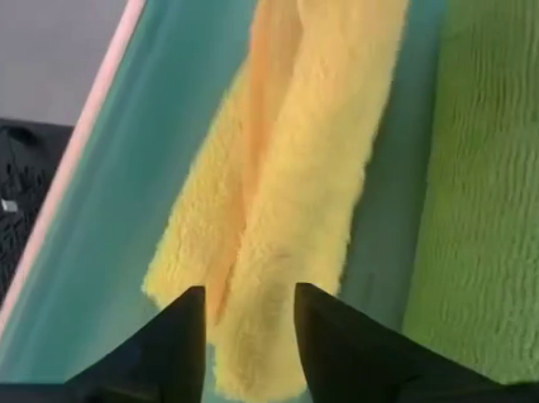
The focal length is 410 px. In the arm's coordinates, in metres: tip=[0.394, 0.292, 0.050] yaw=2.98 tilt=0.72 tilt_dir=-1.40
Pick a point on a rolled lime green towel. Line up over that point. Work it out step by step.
Rolled lime green towel: at (510, 190)
Spot straight below the gripper: (258, 311)
Offset right in the picture ≈ 0.075 m
Offset up in the picture ≈ 0.032 m
Picture right, in the arm's axes = (cos(yaw), sin(yaw)) = (cos(2.98), sin(2.98)) = (-0.987, 0.161)
Picture up, in the arm's axes = (-sin(yaw), cos(yaw)) = (-0.161, -0.987)
Move = offset right × picture right + offset up × picture up = 0.075 × (-0.987, 0.161) + 0.032 × (-0.161, -0.987) = (-0.079, -0.020) m
Goal = tip + move = (0.394, 0.292) + (-0.079, -0.020) = (0.315, 0.272) m
Distance to move = √((-0.079)² + (-0.020)²) = 0.081 m
Already lined up (within 0.02 m)? 0.081 ≥ 0.02, so no
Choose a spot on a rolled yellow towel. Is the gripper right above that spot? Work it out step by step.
Rolled yellow towel: at (309, 150)
Spot straight below the gripper: (258, 311)
Offset right in the picture ≈ 0.020 m
Offset up in the picture ≈ 0.048 m
Picture right, in the arm's axes = (cos(yaw), sin(yaw)) = (cos(2.98), sin(2.98)) = (-0.987, 0.161)
Picture up, in the arm's axes = (-sin(yaw), cos(yaw)) = (-0.161, -0.987)
Move = offset right × picture right + offset up × picture up = 0.020 × (-0.987, 0.161) + 0.048 × (-0.161, -0.987) = (-0.027, -0.044) m
Goal = tip + move = (0.394, 0.292) + (-0.027, -0.044) = (0.367, 0.248) m
Distance to move = √((-0.027)² + (-0.044)²) = 0.052 m
Lined up (within 0.02 m)? 0.052 ≥ 0.02, so no
